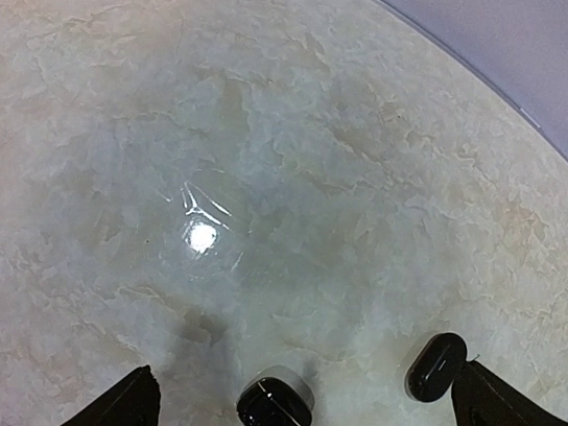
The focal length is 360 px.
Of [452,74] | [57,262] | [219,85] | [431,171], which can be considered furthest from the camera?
[452,74]

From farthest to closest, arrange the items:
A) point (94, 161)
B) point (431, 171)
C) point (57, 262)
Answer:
point (431, 171) → point (94, 161) → point (57, 262)

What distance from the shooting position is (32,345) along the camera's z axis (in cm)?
21.3

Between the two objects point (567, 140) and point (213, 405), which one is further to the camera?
point (567, 140)

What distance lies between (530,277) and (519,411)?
35.3 cm

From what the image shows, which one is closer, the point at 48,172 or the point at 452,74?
the point at 48,172

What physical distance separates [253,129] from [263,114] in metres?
0.017

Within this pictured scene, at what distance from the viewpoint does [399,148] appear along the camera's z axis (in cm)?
31.7

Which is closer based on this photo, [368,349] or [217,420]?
[217,420]

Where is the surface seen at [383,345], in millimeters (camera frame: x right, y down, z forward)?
(82, 110, 275)

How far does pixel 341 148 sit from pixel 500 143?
20.8 cm

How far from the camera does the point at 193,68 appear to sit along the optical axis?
0.287 metres

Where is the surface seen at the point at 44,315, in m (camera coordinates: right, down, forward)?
(-0.182, 0.078, 0.221)

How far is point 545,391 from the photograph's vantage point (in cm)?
30.7

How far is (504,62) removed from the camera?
34.9 centimetres

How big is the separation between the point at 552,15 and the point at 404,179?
0.829 ft

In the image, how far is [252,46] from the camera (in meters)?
0.304

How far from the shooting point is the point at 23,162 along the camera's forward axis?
0.237 meters

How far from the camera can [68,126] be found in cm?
25.2

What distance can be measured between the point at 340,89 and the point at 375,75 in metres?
0.046

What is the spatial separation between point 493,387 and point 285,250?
0.687 feet

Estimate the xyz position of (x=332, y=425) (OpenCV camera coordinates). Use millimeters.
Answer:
(37, 172, 252)

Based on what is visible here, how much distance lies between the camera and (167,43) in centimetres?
28.6
